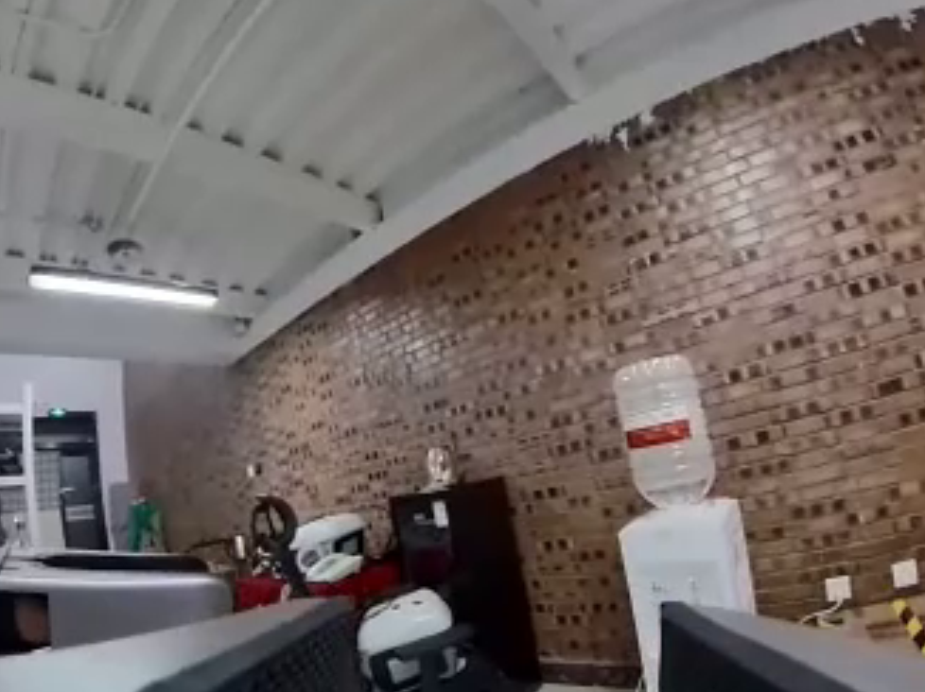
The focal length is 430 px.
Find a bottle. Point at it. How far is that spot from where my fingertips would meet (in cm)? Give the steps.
Where the fingertips would meet: at (475, 586), depth ≈ 10.7 cm
Bottle: at (656, 392), depth ≈ 116.0 cm
Forward = object depth − fingertip depth = 116.0 − 10.7 = 105.3 cm
Right of the fingertips ≈ 44.2 cm
Down from the fingertips ≈ -3.2 cm
Total distance = √(forward² + right² + down²) = √(105.3² + 44.2² + (-3.2)²) = 114.2 cm
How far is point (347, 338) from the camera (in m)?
2.655
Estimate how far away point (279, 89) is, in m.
1.596
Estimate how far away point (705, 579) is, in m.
1.009
